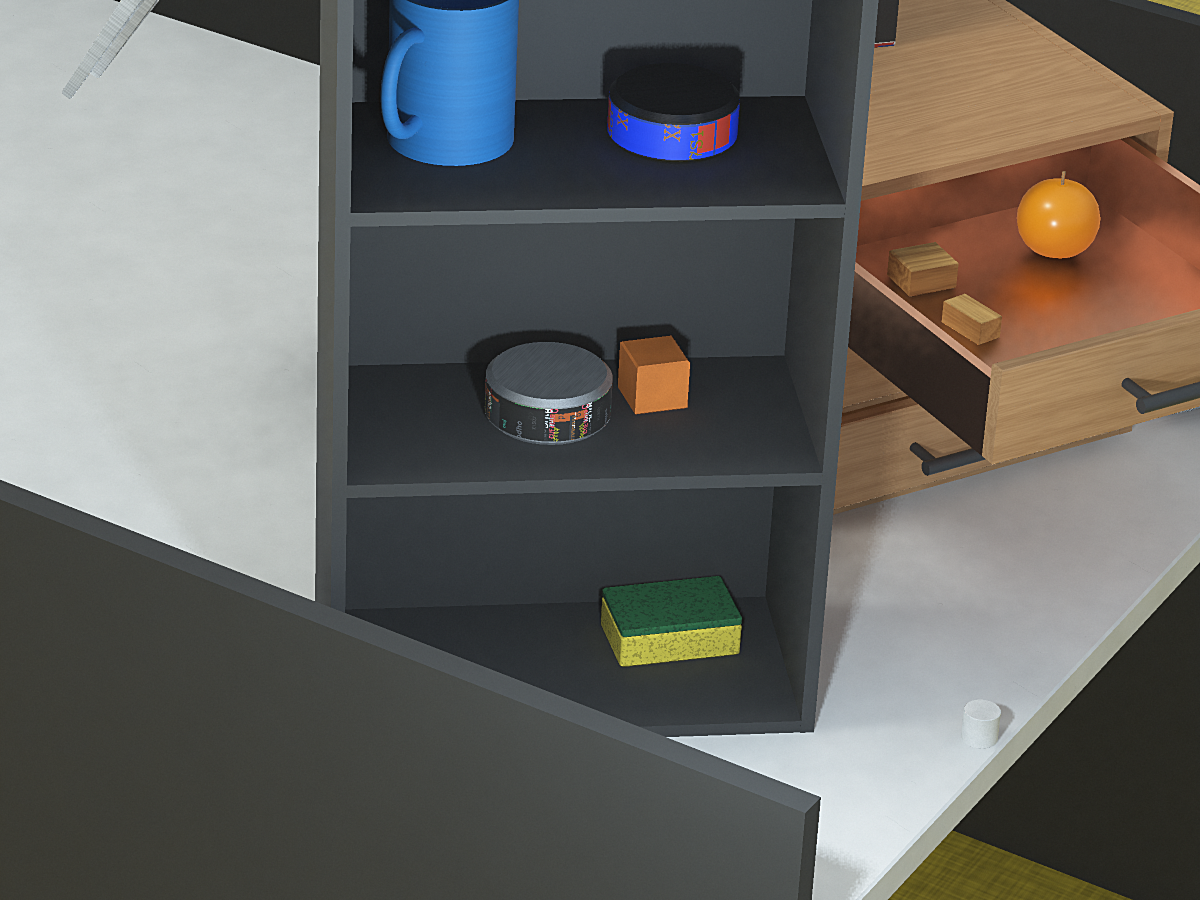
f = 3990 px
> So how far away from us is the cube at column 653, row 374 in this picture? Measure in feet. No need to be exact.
around 9 feet
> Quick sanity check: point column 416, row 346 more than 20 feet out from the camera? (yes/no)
no
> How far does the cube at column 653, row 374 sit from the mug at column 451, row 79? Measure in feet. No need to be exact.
around 1 foot
